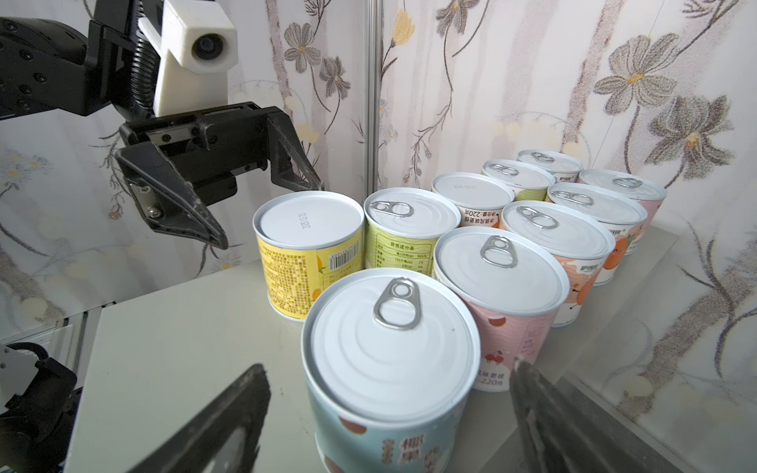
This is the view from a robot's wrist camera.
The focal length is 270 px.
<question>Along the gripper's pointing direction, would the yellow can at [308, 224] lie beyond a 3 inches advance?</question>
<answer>Yes.</answer>
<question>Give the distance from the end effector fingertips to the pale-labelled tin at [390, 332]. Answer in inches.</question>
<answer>0.9</answer>
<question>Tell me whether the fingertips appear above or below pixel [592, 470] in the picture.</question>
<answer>Above.</answer>
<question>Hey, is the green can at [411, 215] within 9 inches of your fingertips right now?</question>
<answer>Yes.</answer>
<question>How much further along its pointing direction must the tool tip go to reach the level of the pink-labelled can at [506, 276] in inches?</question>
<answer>2.4</answer>
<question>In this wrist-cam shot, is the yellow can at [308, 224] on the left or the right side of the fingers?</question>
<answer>left</answer>
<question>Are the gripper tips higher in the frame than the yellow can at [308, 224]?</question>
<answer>No.</answer>
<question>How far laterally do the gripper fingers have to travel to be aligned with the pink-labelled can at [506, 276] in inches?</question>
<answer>2.7 to the right</answer>
